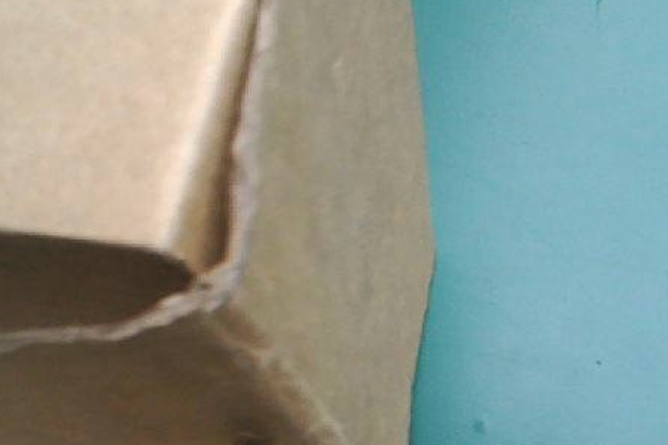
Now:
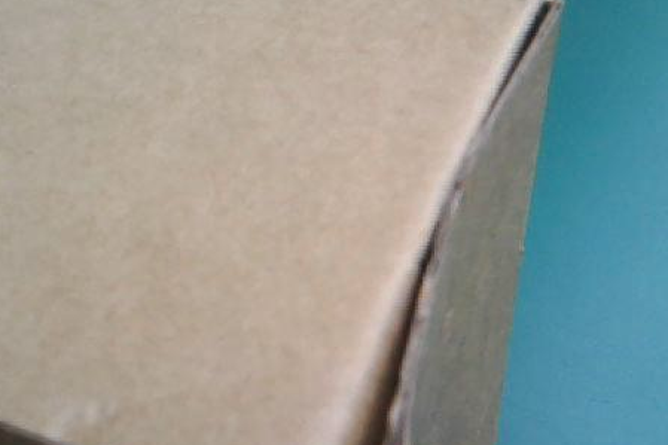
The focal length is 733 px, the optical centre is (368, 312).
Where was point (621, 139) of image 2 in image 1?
out of view
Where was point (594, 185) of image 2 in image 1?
out of view
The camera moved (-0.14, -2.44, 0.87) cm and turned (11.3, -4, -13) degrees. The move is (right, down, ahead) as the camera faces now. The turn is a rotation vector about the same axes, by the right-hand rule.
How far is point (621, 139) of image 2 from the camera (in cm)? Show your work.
In image 1: out of view, so can't triangulate
Depth ≈ 31.3 cm
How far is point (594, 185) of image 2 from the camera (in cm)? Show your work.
In image 1: out of view, so can't triangulate
Depth ≈ 30.4 cm
